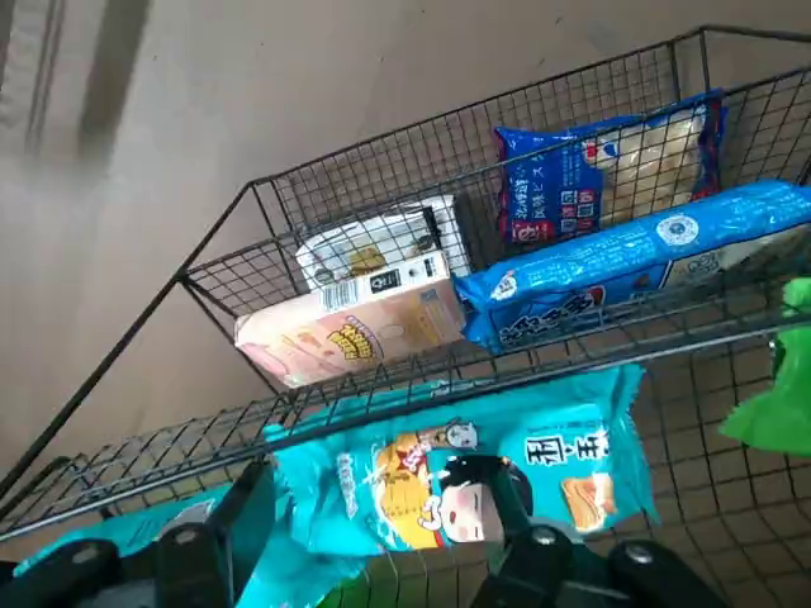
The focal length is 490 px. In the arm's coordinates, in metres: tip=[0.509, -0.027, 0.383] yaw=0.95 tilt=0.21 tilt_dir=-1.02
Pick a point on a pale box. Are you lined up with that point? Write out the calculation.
Pale box: at (356, 323)
Spot straight below the gripper: (380, 477)
Gap right in the image ~ -0.042 m
Gap up in the image ~ -0.014 m (as if seen from straight overhead; perspective puts the point's pixel above the landing spot)
Image right, in the arm's axes = (cos(yaw), sin(yaw)) = (cos(0.95), sin(0.95)) = (0.582, 0.813)
Image up, in the arm's axes = (-sin(yaw), cos(yaw)) = (-0.813, 0.582)
Move = gap right * image right + gap up * image up = -0.042 * (0.582, 0.813) + (-0.014) * (-0.813, 0.582) = (-0.013, -0.042) m
Goal = tip + move = (0.509, -0.027) + (-0.013, -0.042) = (0.496, -0.069) m
Distance to move = sqrt((-0.013)**2 + (-0.042)**2) = 0.044 m
Lined up (within 0.02 m)? 0.044 >= 0.02, so no
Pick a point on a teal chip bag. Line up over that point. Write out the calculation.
Teal chip bag: at (444, 489)
Spot straight below the gripper: (380, 477)
Gap right in the image ~ 0.020 m
Gap up in the image ~ -0.002 m
Image right, in the arm's axes = (cos(yaw), sin(yaw)) = (cos(0.95), sin(0.95)) = (0.582, 0.813)
Image up, in the arm's axes = (-sin(yaw), cos(yaw)) = (-0.813, 0.582)
Move = gap right * image right + gap up * image up = 0.020 * (0.582, 0.813) + (-0.002) * (-0.813, 0.582) = (0.013, 0.015) m
Goal = tip + move = (0.509, -0.027) + (0.013, 0.015) = (0.522, -0.012) m
Distance to move = sqrt(0.013**2 + 0.015**2) = 0.01985 m
Lined up to begin with (within 0.02 m)? 0.01985 < 0.02, so yes
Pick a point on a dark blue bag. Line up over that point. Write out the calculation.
Dark blue bag: at (558, 185)
Spot straight below the gripper: (380, 477)
Gap right in the image ~ 0.113 m
Gap up in the image ~ 0.069 m
Image right, in the arm's axes = (cos(yaw), sin(yaw)) = (cos(0.95), sin(0.95)) = (0.582, 0.813)
Image up, in the arm's axes = (-sin(yaw), cos(yaw)) = (-0.813, 0.582)
Move = gap right * image right + gap up * image up = 0.113 * (0.582, 0.813) + 0.069 * (-0.813, 0.582) = (0.010, 0.132) m
Goal = tip + move = (0.509, -0.027) + (0.010, 0.132) = (0.519, 0.105) m
Distance to move = sqrt(0.010**2 + 0.132**2) = 0.132 m
Lined up to begin with (within 0.02 m)? 0.132 >= 0.02, so no
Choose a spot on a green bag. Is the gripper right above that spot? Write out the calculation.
Green bag: at (779, 407)
Spot straight below the gripper: (380, 477)
Gap right in the image ~ 0.116 m
Gap up in the image ~ 0.028 m
Image right, in the arm's axes = (cos(yaw), sin(yaw)) = (cos(0.95), sin(0.95)) = (0.582, 0.813)
Image up, in the arm's axes = (-sin(yaw), cos(yaw)) = (-0.813, 0.582)
Move = gap right * image right + gap up * image up = 0.116 * (0.582, 0.813) + 0.028 * (-0.813, 0.582) = (0.045, 0.111) m
Goal = tip + move = (0.509, -0.027) + (0.045, 0.111) = (0.554, 0.084) m
Distance to move = sqrt(0.045**2 + 0.111**2) = 0.120 m
Lined up (within 0.02 m)? 0.120 >= 0.02, so no
